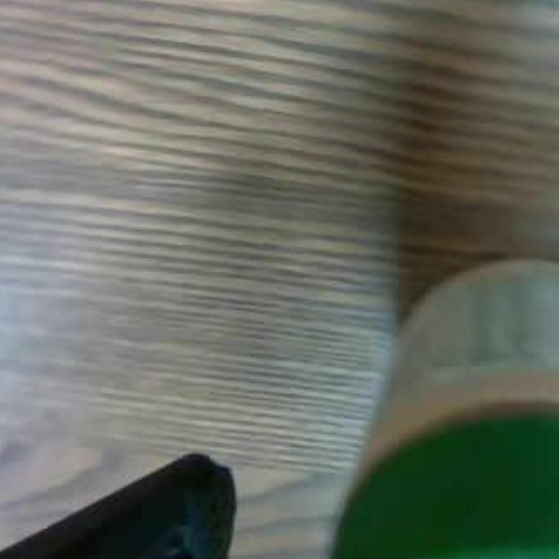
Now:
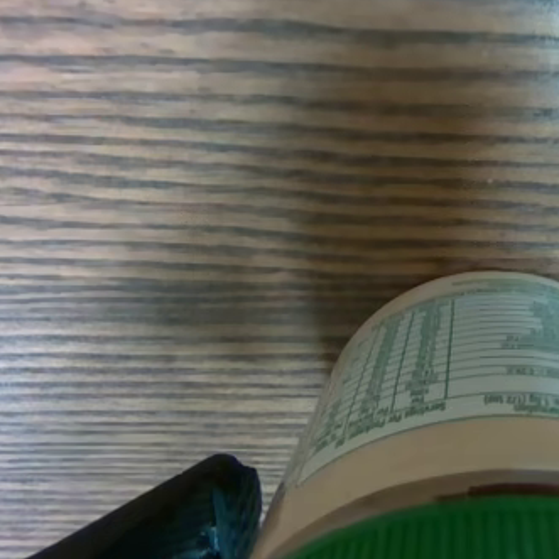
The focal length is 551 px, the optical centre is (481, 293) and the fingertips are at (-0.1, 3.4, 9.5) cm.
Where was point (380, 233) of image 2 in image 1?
[470, 163]
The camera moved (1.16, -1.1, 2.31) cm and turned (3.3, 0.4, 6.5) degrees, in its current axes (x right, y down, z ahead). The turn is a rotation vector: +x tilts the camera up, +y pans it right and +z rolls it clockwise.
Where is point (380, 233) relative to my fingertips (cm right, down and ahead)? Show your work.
Same point in image 1: (470, 163)
Lens distortion: small
Corrected for the turn = (470, 163) rotated by (-3.3, -0.4, -6.5) degrees = (454, 198)
Disparity in x = 454 - 380 = 74 px
Pixels from centre = 454 - 481 = -27 px
Depth = (focal length * move right - pixels from centre * move ahead) / disparity = (551 * 1.16 - (-27) * 2.31) / 74 = (639.16 - (-62.37)) / 74 = 701.53 / 74 = 9.5 cm
Right of the camera = (x - centre x) * depth / focal length = (380 - 481) * 9.5 / 551 = -1.7 cm
Down from the camera = (y - centre y) * depth / focal length = (233 - 293) * 9.5 / 551 = -1.0 cm
Offset = (right, down, depth) - fingertips = (-1.7, -1.0, 9.5) - (-0.1, 3.4, 9.5) = (-1.6, -4.4, 0.0) cm
Between the fingers? no
